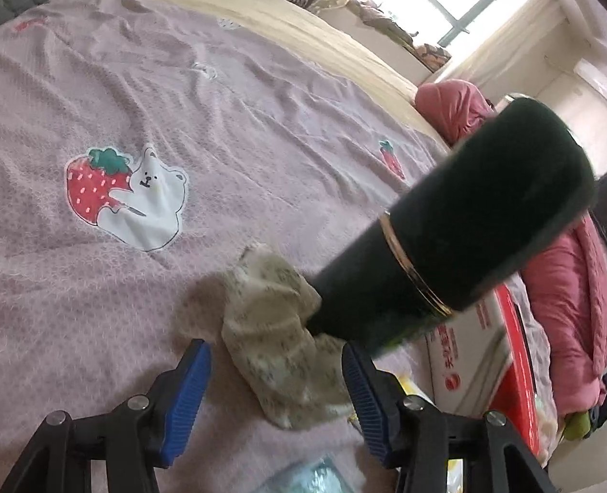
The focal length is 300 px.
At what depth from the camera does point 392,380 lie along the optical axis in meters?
0.088

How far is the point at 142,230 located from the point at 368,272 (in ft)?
0.419

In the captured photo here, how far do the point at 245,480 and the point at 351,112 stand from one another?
494 millimetres

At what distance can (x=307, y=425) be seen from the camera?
0.137 meters

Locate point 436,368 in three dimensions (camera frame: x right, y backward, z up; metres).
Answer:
(0.127, -0.240, -0.111)

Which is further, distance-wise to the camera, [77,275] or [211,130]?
[211,130]

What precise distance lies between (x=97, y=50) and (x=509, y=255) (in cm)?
38.8

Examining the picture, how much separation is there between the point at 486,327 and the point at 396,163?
30.9cm

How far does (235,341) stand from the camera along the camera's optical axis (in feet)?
0.409

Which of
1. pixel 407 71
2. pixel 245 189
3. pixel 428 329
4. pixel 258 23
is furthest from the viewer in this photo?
pixel 407 71

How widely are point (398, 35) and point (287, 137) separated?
9.406 ft

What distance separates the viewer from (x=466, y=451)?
60 millimetres

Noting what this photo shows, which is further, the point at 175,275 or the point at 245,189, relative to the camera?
the point at 245,189

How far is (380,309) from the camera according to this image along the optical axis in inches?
5.29

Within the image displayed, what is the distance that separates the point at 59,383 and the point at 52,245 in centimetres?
7.2

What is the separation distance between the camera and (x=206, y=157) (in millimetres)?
224

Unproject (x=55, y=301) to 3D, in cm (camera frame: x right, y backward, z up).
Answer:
(-11.3, -9.8, -2.3)

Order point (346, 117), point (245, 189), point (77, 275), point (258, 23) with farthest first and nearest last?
point (258, 23), point (346, 117), point (245, 189), point (77, 275)

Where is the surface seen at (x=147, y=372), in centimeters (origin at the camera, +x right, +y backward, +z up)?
(-7.2, -11.4, -5.8)

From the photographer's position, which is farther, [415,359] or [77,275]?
[415,359]

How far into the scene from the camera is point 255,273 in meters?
0.137

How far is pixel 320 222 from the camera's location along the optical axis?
10.21 inches

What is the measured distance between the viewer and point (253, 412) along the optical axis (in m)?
0.134
